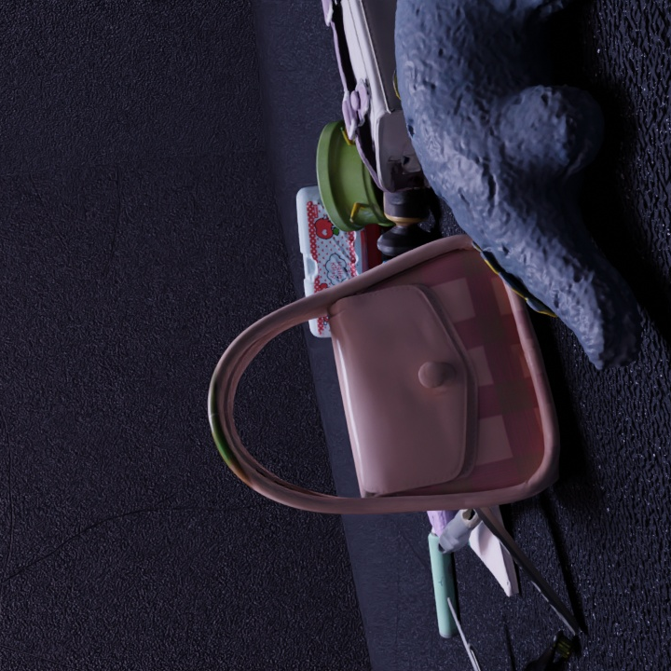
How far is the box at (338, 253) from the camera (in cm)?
109.6
